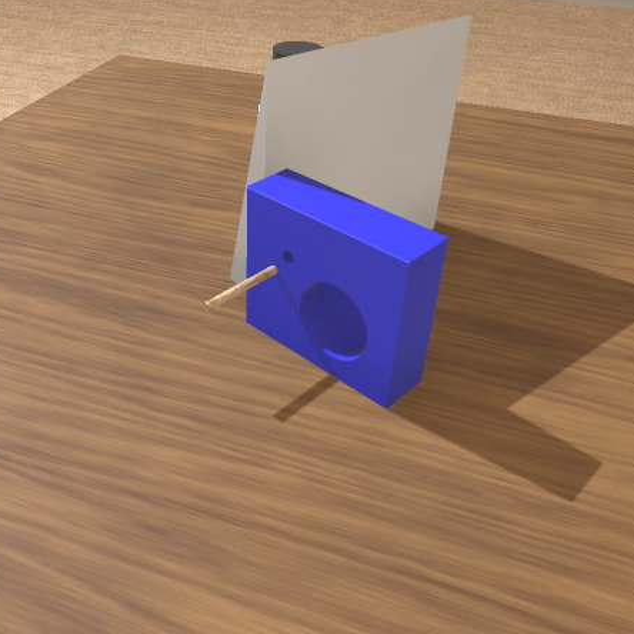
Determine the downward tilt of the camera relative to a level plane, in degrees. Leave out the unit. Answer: 37
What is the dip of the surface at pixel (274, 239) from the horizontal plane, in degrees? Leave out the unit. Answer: 90
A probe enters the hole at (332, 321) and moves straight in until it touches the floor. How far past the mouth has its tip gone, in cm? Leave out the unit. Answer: 1.8
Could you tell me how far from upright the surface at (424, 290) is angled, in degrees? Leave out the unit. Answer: 0
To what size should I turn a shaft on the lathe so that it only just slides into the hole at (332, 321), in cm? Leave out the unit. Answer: 4.2
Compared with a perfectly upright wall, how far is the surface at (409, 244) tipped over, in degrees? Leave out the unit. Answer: 90
